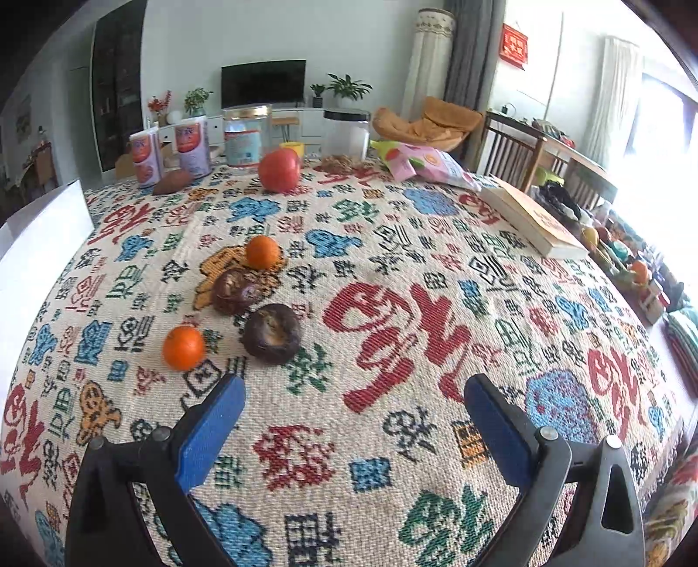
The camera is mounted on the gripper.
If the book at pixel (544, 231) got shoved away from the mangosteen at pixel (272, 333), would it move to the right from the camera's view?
yes
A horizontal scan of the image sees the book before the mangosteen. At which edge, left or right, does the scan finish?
left
